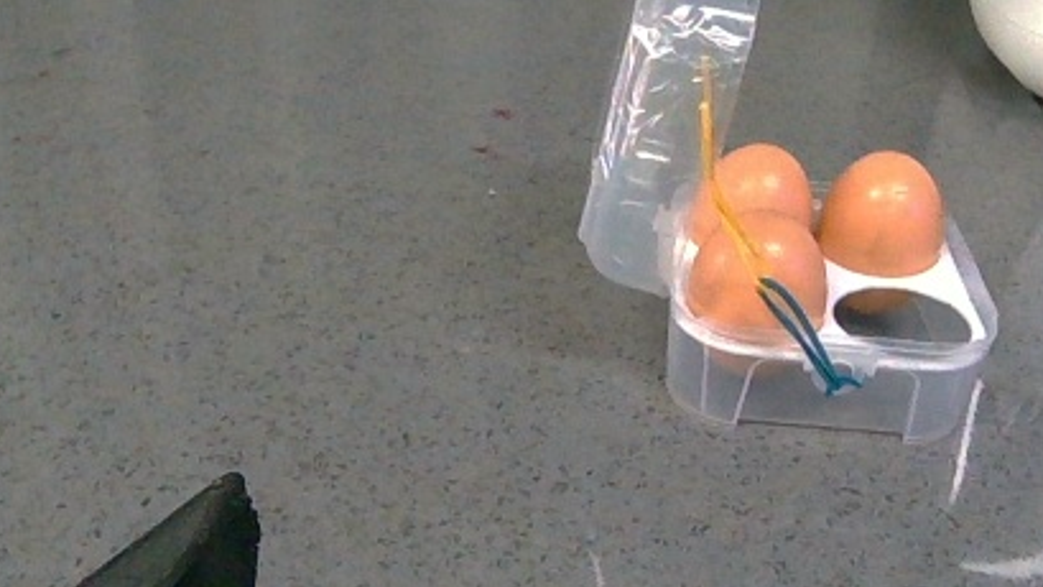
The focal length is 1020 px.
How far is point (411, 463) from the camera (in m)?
0.295
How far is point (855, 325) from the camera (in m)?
0.312
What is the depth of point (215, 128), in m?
0.483
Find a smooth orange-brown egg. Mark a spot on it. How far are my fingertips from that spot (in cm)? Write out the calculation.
Where the fingertips would meet: at (668, 514), depth: about 10.2 cm
Smooth orange-brown egg: at (883, 205), depth: about 33.1 cm
Ahead = object depth - fingertip depth = 33.1 - 10.2 = 22.9 cm
Right of the fingertips: about 9.0 cm
Down from the fingertips: about -5.2 cm
Straight-line distance = sqrt(ahead^2 + right^2 + down^2) = sqrt(22.9^2 + 9.0^2 + (-5.2)^2) = 25.1 cm
